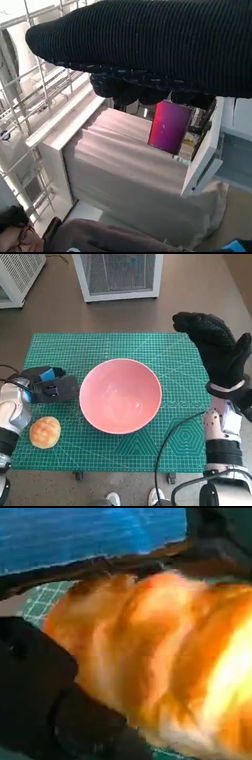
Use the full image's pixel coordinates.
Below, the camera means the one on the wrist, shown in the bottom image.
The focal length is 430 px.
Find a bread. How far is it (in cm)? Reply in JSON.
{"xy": [214, 668], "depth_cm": 12.1}
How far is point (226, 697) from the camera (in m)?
0.120
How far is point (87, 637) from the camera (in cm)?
14.2
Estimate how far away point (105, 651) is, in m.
0.139
